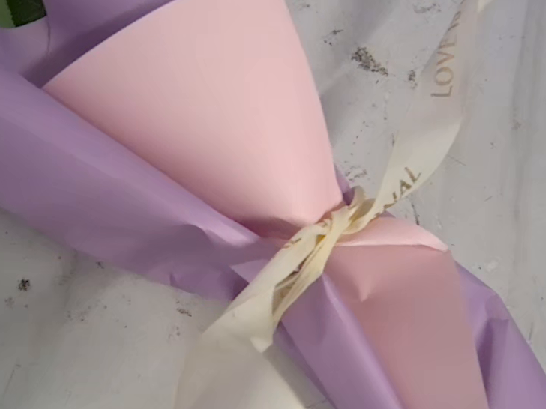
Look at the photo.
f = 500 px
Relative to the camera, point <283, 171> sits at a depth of 21 centimeters.
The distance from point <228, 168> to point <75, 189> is 6 centimeters.
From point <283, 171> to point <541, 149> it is 24 centimeters.
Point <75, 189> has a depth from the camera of 19 centimeters.
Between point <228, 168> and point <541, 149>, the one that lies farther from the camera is point <541, 149>.
